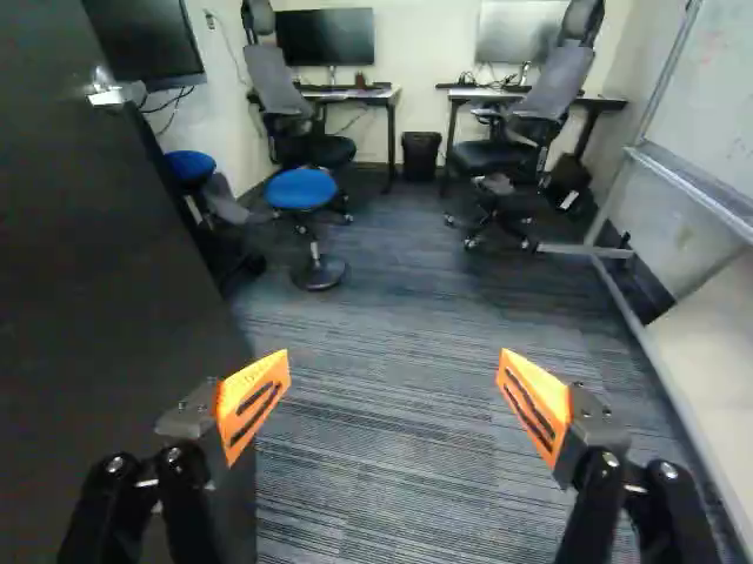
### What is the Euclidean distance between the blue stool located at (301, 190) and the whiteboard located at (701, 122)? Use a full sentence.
The actual distance between the blue stool located at (301, 190) and the whiteboard located at (701, 122) is close to 1.57 metres.

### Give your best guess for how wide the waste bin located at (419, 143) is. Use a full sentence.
Width-wise, the waste bin located at (419, 143) comes in at 0.30 metres.

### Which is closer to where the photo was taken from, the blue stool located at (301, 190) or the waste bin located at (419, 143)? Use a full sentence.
Looking at the blue stool located at (301, 190) and the waste bin located at (419, 143), the camera sits closer to the blue stool.

